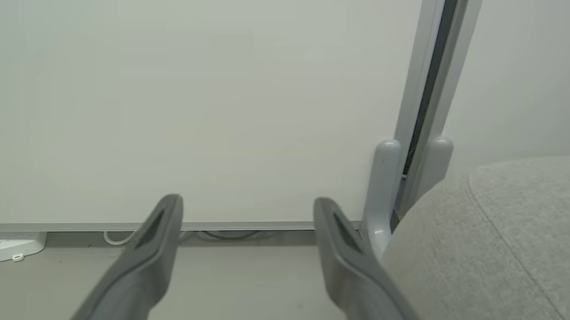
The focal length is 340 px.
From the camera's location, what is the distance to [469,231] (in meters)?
0.234

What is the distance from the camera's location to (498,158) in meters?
0.580

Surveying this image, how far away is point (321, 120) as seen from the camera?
517 mm

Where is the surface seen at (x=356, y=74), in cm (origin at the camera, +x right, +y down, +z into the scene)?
(9.7, -11.8, 48.7)

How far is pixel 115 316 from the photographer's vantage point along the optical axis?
0.062 m

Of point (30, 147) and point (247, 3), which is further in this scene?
point (30, 147)

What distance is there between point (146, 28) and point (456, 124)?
473 millimetres

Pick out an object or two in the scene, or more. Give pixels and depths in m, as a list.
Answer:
- seat [532, 273]: 0.185 m

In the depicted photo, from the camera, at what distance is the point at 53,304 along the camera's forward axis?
508mm

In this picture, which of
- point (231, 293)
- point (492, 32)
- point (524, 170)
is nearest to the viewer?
point (524, 170)

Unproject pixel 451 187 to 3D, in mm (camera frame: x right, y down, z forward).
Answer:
(135, 23, 284)

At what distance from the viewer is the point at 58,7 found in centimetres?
41.1

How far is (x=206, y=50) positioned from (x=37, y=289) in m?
0.511

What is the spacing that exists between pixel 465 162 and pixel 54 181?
2.282 ft

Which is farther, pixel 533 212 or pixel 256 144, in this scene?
pixel 256 144

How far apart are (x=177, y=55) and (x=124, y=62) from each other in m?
0.075

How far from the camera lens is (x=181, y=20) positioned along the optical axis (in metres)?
0.433

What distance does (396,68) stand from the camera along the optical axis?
19.19 inches
